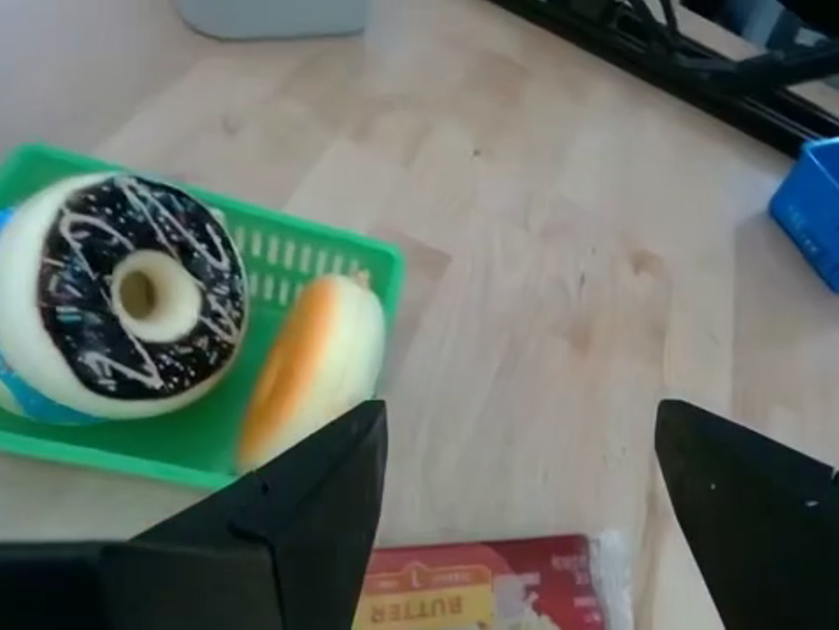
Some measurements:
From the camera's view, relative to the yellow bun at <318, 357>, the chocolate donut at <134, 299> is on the left.
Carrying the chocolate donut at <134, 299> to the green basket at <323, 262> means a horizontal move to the right in the frame.
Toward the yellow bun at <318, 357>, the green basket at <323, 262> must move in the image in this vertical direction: down.
